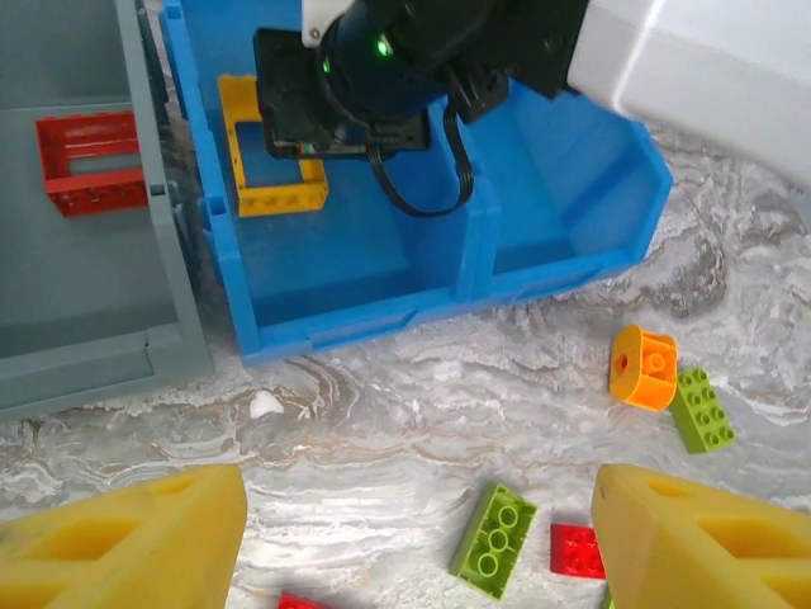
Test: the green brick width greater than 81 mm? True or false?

false

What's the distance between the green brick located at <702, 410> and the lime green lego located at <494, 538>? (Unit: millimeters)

approx 202 mm

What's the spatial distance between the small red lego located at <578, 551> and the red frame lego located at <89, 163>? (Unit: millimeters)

Around 440 mm, point to point.

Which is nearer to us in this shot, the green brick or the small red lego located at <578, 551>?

The small red lego is the nearer one.

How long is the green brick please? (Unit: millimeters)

I'd guess 63 mm.

